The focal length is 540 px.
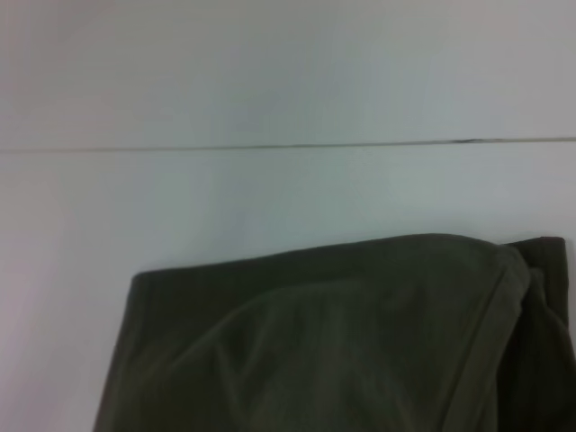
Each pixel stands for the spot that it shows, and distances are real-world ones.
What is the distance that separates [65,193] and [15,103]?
154 mm

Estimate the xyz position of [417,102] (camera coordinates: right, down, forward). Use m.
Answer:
(0.082, -0.077, 0.364)

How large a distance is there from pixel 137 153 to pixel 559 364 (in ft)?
1.080

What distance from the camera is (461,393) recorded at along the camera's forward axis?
10.53 inches

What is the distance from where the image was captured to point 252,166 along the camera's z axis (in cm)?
38.7

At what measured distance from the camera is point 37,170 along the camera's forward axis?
47.2 centimetres

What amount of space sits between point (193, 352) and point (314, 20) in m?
0.274

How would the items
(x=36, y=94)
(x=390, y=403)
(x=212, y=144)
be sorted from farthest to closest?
(x=36, y=94)
(x=212, y=144)
(x=390, y=403)

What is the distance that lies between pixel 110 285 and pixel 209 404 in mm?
121

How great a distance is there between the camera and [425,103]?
36.1 cm

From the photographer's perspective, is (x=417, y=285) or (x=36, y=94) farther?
(x=36, y=94)

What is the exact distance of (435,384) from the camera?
274mm

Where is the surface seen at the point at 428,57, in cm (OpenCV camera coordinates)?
(9.4, -11.1, 37.9)

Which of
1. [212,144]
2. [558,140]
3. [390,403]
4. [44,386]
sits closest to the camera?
[390,403]

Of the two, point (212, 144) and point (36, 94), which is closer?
point (212, 144)

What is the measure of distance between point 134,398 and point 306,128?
20.9cm

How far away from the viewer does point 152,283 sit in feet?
1.199

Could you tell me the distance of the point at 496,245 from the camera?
0.975ft

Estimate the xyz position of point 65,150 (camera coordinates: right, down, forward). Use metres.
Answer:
(-0.195, -0.058, 0.471)

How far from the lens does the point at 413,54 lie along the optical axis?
38.5cm

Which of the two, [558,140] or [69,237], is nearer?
[558,140]

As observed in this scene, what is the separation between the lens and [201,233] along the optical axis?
37.5 centimetres

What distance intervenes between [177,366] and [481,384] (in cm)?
17.2
